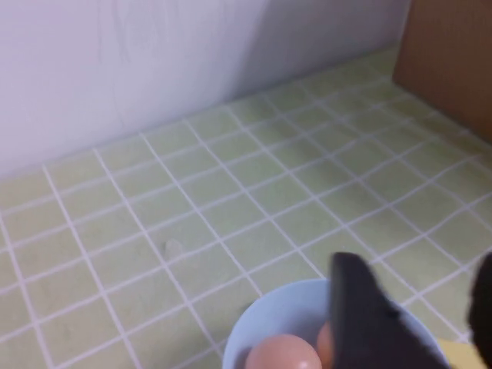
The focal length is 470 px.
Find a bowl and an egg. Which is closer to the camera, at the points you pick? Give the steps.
Bowl: at (294, 309), depth ≈ 28.9 cm
Egg: at (284, 351), depth ≈ 26.2 cm
Compare the depths: 26.2 < 28.9
Answer: egg
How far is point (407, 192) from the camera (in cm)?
43.5
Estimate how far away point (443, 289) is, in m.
0.354
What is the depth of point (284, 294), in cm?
28.9
